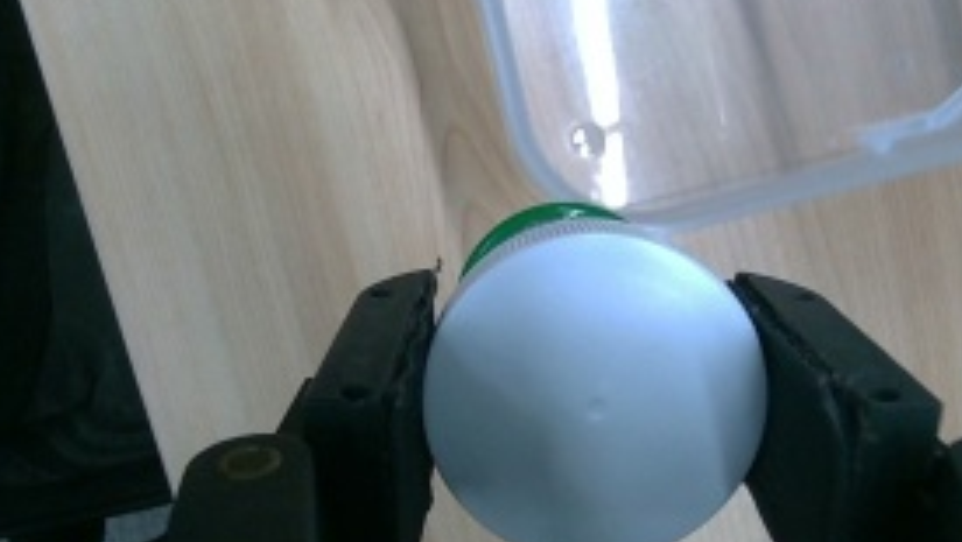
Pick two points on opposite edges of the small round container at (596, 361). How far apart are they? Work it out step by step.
Physical size ≈ 4.0 cm
Edges: (441, 317), (748, 471)
Size in pixels = sqrt((748 - 441)^2 + (471 - 317)^2) = 343 px
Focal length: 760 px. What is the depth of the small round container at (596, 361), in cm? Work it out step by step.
Depth = focal length * physical size / size in pixels = 760 * 4.0 / 343 = 8.9 cm
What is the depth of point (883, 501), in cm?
7.2
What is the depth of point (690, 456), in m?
0.087
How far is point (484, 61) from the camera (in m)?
0.272
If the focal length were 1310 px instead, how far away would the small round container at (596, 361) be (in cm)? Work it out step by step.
Depth = focal length * physical size / size in pixels = 1310 * 4.0 / 343 = 15.3 cm
